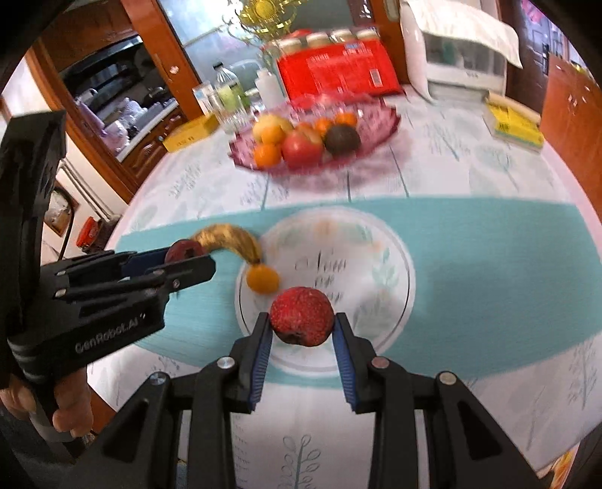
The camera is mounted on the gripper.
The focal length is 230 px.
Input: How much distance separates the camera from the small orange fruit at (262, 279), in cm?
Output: Its depth is about 24.4 centimeters.
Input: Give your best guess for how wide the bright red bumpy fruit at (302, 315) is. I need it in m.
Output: 0.033 meters wide.
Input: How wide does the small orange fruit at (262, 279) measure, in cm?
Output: Looks like 3.8 centimeters.
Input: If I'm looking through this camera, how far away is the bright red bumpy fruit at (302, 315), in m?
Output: Looks like 0.106 meters.
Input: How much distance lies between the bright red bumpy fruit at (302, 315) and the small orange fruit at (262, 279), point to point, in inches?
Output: About 5.7 inches.
